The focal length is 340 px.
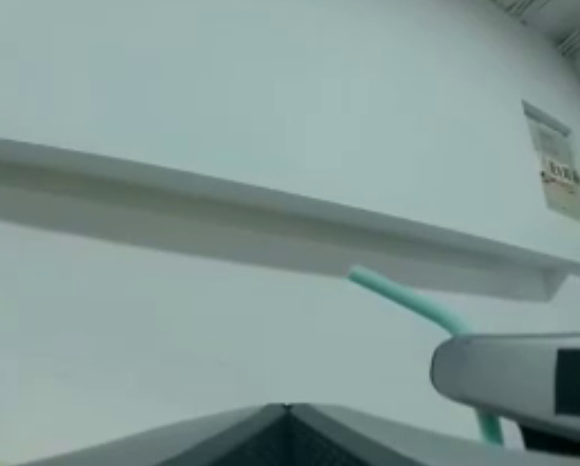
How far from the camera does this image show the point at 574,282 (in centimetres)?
133.6

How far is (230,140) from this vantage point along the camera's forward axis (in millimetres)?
790

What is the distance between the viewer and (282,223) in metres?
0.944

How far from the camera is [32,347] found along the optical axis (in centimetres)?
65.5

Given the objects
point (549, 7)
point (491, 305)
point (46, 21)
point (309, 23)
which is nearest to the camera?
point (46, 21)

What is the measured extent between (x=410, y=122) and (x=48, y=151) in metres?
1.014

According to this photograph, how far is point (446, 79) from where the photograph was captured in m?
1.158

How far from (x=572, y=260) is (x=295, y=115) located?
1.210m

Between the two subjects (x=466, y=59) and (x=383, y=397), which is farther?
(x=466, y=59)

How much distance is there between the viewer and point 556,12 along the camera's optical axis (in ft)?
5.231

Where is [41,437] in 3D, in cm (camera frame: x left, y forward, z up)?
(56.7, 60.5, -48.0)

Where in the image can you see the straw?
[419, 302]

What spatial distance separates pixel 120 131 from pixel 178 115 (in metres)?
0.144

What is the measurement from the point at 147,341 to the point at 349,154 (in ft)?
2.302

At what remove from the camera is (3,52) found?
659 mm

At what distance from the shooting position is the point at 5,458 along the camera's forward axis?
0.559 metres

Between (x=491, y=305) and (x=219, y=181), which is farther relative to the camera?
(x=491, y=305)

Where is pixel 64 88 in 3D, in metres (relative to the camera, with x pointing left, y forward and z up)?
(0.548, 0.690, 0.351)
